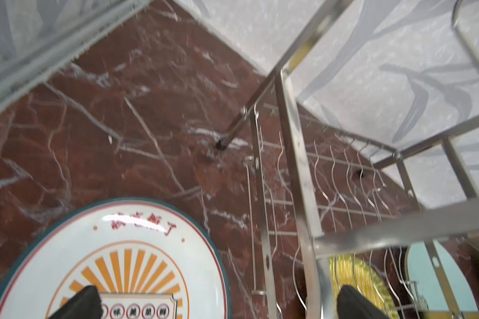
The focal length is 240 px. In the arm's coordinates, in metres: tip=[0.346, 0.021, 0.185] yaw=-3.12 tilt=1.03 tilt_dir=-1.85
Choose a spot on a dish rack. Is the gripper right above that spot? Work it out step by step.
Dish rack: pixel (341, 210)
Where the gripper would land: (137, 302)
Error right in the image ≈ 0.326 m
Error up in the image ≈ 0.129 m
Image right, in the arm's axes = (cos(yaw), sin(yaw)) = (cos(-3.12), sin(-3.12)) = (-1.000, -0.022)
Image up, in the arm's axes = (-sin(yaw), cos(yaw)) = (0.022, -1.000)
Move = error right × image right + error up × image up = 0.326 × (-1.000, -0.022) + 0.129 × (0.022, -1.000) = (-0.323, -0.136) m
Target = tip + move = (0.346, 0.021) + (-0.323, -0.136) = (0.023, -0.115) m
Distance to move = √((-0.323)² + (-0.136)²) = 0.350 m
Lined up (within 0.02 m)? 0.350 ≥ 0.02, so no
